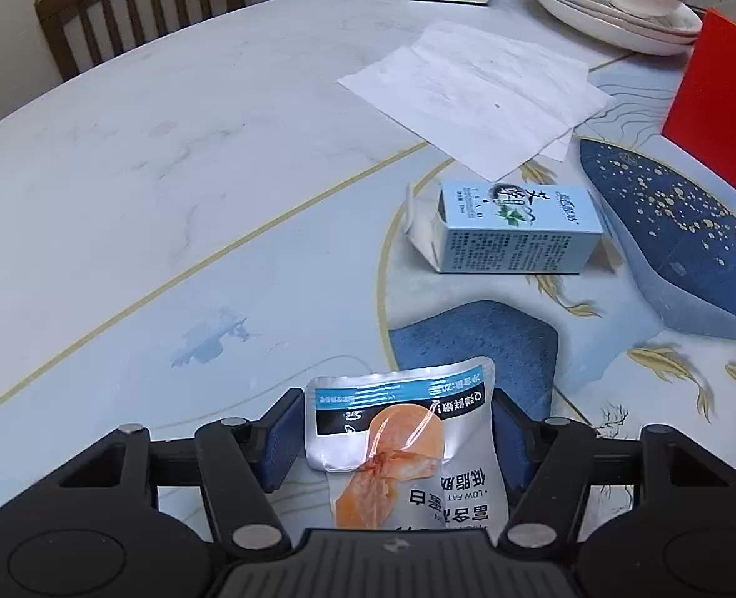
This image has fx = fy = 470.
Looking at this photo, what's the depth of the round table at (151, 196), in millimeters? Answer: 245 mm
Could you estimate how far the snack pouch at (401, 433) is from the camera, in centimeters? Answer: 15 cm
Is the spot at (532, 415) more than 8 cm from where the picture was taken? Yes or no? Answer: yes
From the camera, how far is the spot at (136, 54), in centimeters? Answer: 36 cm
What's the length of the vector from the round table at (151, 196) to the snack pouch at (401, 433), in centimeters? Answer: 20 cm
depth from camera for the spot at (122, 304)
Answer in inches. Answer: 8 in
